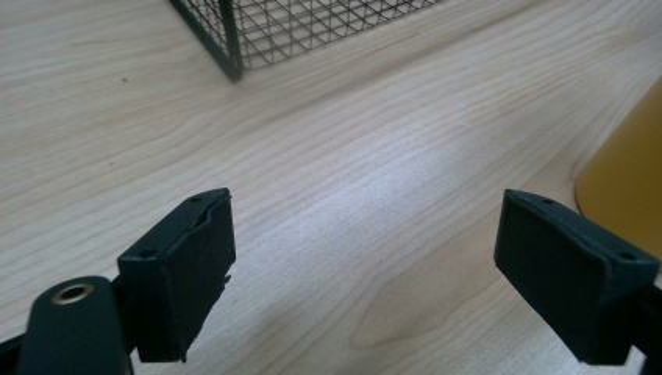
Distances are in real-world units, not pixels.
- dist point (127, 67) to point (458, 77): 19.2 cm.
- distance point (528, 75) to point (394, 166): 11.4 cm.
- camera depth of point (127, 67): 19.3 cm.
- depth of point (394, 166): 16.1 cm.
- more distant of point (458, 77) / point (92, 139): Point (458, 77).
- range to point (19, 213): 14.0 cm.
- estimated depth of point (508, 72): 20.3 cm.
